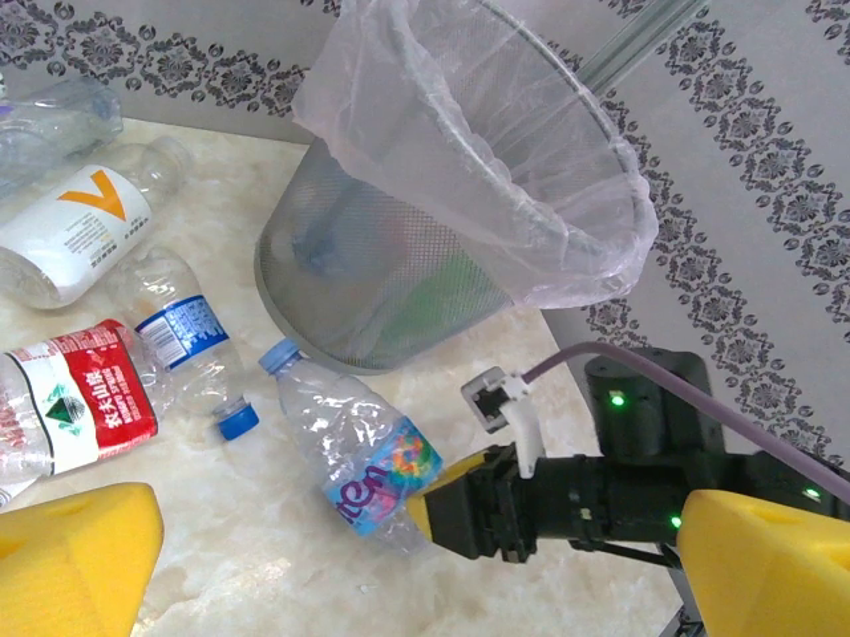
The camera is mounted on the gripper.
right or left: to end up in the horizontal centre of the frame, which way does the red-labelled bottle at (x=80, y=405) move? Right.
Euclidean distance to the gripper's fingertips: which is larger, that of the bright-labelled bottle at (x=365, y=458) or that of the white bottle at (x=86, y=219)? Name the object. The white bottle.
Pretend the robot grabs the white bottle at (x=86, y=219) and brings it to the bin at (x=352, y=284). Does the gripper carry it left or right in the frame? Right.
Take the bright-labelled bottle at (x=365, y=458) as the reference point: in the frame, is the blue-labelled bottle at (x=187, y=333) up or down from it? Up.
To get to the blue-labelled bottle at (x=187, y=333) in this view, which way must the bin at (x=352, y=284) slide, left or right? Left.
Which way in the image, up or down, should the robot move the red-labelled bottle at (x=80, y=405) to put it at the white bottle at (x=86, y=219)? Up.
